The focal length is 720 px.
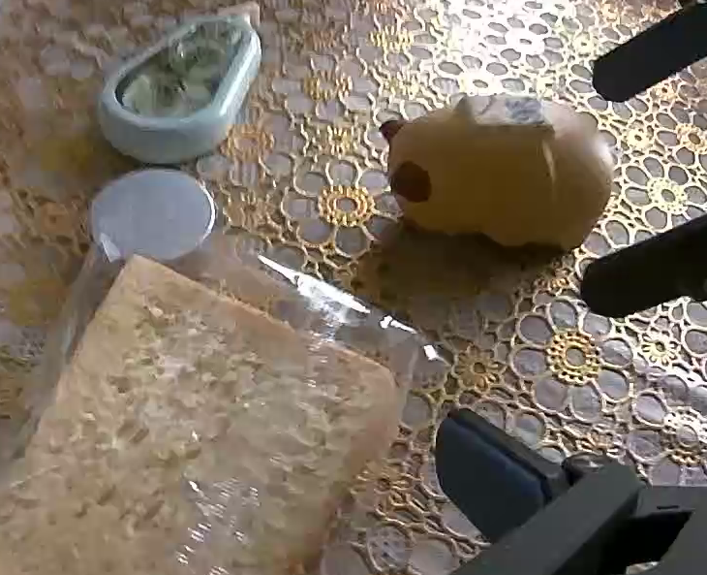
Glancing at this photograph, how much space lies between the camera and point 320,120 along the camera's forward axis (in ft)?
0.905

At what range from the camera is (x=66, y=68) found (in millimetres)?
279

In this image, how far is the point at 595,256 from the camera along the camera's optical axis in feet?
0.823

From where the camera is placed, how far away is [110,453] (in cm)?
15.9

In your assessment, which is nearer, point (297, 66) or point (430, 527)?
point (430, 527)

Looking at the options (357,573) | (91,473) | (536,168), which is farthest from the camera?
(536,168)

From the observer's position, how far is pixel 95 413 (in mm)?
164

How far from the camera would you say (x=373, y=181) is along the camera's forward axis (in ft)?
0.851

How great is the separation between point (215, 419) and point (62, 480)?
0.128 feet

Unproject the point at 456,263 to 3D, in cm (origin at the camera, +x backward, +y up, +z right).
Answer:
(-24.1, 0.8, 3.5)

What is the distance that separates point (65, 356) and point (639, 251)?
157 millimetres

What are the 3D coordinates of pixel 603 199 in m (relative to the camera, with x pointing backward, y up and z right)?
(-0.228, 0.027, 0.083)

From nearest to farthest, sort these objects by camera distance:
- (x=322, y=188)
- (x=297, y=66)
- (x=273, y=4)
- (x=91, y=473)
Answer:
(x=91, y=473) → (x=322, y=188) → (x=297, y=66) → (x=273, y=4)

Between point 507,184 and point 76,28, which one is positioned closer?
point 507,184

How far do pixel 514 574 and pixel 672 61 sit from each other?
0.203 m

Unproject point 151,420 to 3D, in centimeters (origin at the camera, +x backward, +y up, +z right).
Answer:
(-16.6, -3.2, -4.7)

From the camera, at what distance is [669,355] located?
230mm

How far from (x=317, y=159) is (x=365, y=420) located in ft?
0.387

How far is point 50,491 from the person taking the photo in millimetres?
151

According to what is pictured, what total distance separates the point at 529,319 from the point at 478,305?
1.8cm

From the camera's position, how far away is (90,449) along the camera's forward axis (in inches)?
6.24

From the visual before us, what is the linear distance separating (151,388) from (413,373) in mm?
77

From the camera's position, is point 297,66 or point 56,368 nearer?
point 56,368
